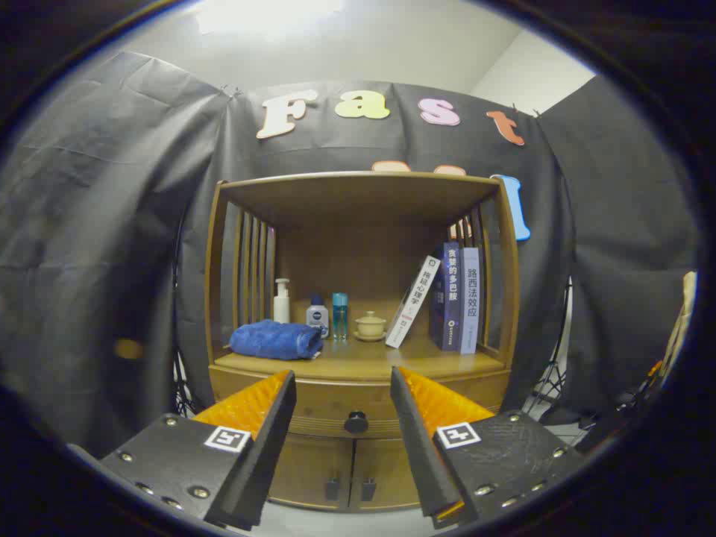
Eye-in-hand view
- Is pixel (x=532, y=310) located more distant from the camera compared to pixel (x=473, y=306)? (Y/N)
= Y
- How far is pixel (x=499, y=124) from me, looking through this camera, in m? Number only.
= 0.903
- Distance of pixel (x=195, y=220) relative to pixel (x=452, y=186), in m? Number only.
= 0.812
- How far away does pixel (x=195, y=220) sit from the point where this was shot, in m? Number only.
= 0.719
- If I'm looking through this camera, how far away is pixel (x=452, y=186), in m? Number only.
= 0.430
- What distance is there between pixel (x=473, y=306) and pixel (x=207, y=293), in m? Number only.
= 0.511
